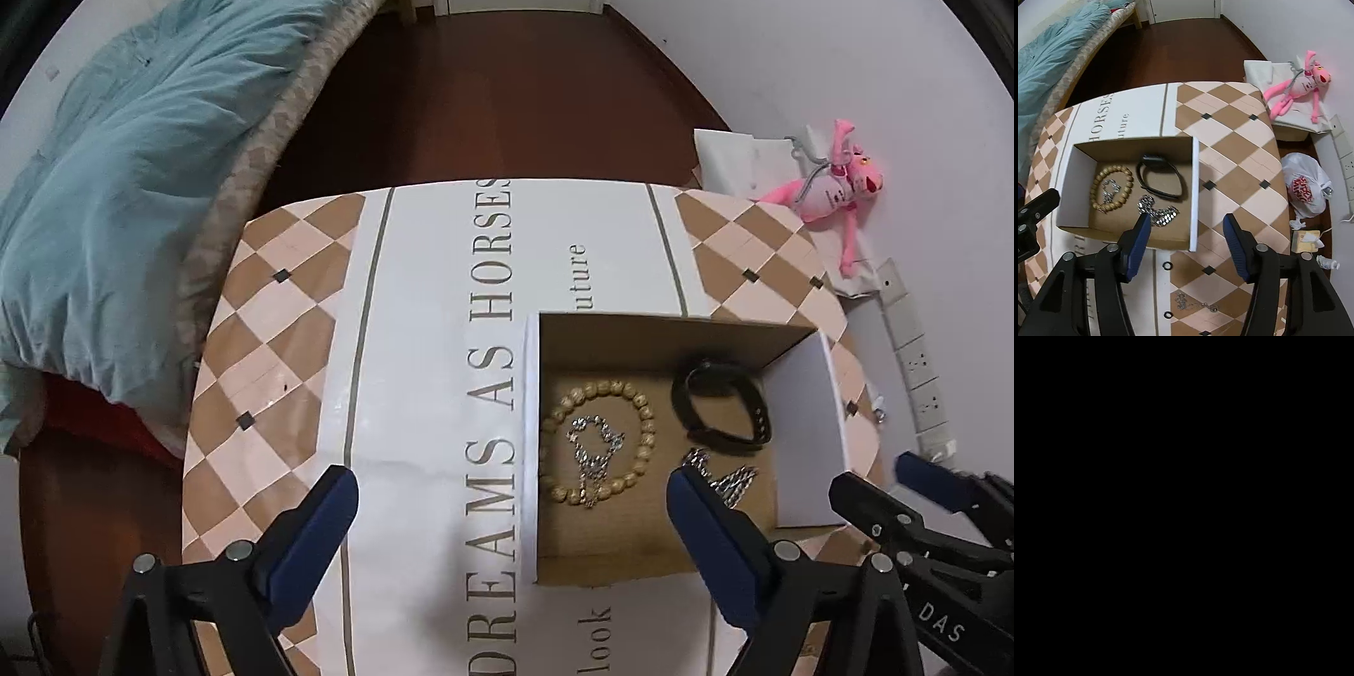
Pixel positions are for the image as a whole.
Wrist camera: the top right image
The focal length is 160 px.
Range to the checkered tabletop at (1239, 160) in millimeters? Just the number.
228
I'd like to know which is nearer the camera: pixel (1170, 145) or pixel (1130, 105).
pixel (1170, 145)
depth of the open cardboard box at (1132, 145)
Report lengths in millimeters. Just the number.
190
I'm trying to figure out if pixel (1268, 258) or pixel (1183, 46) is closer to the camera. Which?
pixel (1268, 258)
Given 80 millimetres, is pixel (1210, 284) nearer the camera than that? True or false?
False
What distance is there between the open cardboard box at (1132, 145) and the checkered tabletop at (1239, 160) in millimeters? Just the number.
151
